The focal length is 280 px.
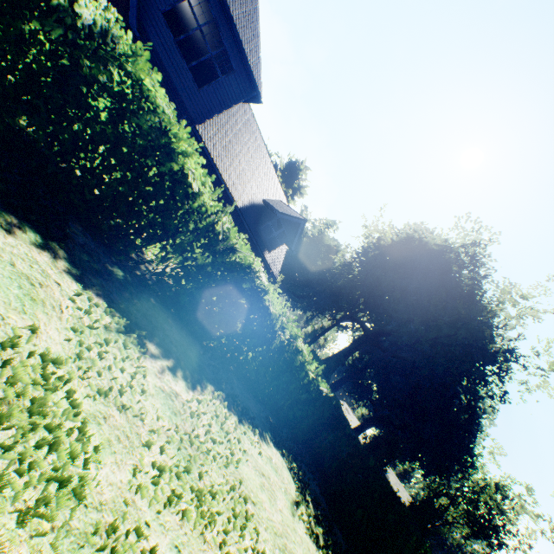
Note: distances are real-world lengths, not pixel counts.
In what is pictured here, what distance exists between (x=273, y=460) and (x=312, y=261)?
2255 inches

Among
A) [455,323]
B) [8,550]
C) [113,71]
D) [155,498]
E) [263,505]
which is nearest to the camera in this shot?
[8,550]

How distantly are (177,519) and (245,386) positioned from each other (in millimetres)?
5848

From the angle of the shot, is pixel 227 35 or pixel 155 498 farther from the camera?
pixel 227 35

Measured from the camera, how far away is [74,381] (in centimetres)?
283

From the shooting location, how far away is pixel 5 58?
3.75 metres

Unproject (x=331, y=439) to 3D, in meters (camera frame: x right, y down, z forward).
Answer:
(2.76, 8.28, 14.13)

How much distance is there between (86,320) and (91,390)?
0.86 m

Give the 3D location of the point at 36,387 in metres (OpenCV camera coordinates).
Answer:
(-1.99, 0.92, 2.30)

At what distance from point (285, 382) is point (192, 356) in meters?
4.91

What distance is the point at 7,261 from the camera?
8.91 ft

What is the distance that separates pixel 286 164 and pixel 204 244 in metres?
52.0

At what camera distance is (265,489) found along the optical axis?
5.50m

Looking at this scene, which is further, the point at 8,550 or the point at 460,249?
the point at 460,249

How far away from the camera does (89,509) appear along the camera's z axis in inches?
91.0

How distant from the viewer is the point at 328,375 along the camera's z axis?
4222 centimetres

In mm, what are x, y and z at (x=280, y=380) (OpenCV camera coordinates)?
(132, 3513, 9406)

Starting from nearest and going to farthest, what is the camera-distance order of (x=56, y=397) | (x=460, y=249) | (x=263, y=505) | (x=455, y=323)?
(x=56, y=397) → (x=263, y=505) → (x=455, y=323) → (x=460, y=249)

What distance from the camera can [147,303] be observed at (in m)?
5.41

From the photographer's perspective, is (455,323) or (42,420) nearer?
(42,420)

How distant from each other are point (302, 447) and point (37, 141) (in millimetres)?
13150

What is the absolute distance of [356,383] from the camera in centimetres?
5097

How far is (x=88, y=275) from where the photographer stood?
398 centimetres
